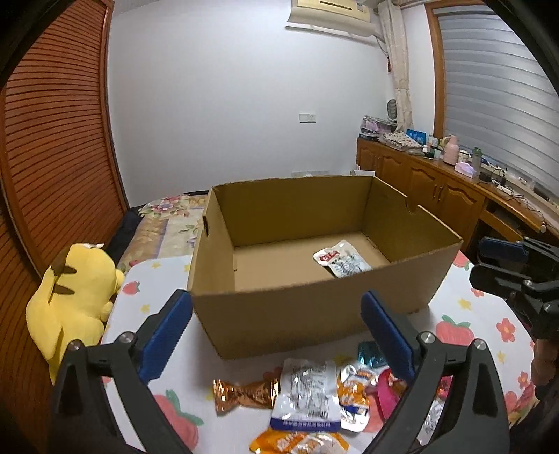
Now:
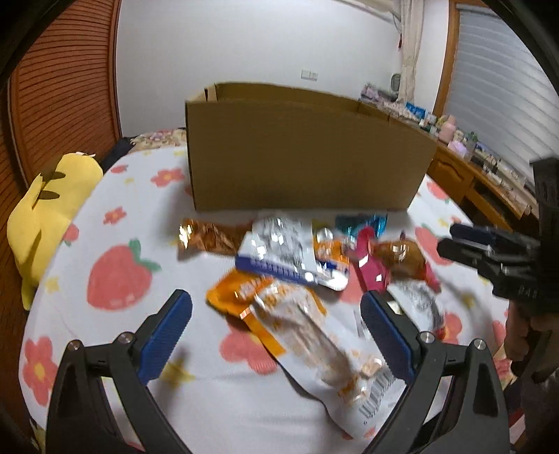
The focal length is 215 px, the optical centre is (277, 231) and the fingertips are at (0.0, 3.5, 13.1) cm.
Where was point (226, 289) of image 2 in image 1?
[264, 441]
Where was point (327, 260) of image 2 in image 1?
[350, 404]
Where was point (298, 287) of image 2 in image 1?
[325, 437]
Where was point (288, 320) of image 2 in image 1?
out of view
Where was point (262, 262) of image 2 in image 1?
[293, 422]
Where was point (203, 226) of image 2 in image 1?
[235, 388]
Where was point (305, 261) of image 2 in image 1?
[330, 409]
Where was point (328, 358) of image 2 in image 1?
out of view
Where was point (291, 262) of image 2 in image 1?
[318, 416]
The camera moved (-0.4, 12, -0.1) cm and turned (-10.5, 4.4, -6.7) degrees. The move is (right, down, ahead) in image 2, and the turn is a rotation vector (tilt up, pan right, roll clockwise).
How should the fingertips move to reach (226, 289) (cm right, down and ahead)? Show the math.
In image 1: (264, 441)
Lens distortion: too large to triangulate
Estimated depth ≈ 15.4 cm
Right of the camera ≈ -3.9 cm
Down from the camera ≈ 4.3 cm
Offset = (right, down, depth) − fingertips = (-3.9, 4.3, 15.4) − (0.0, 3.5, 13.1) = (-3.9, 0.8, 2.3) cm
Between the fingers? no
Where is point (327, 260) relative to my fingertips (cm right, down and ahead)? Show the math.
In image 1: (350, 404)
Lens distortion: too large to triangulate
Estimated depth ≈ 18.4 cm
Right of the camera = (x − centre x) × depth / focal length = (327 − 277) × 18.4 / 215 = 4.3 cm
Down from the camera = (y − centre y) × depth / focal length = (260 − 231) × 18.4 / 215 = 2.5 cm
Offset = (right, down, depth) − fingertips = (4.3, 2.5, 18.4) − (0.0, 3.5, 13.1) = (4.3, -1.0, 5.3) cm
Between the fingers? no
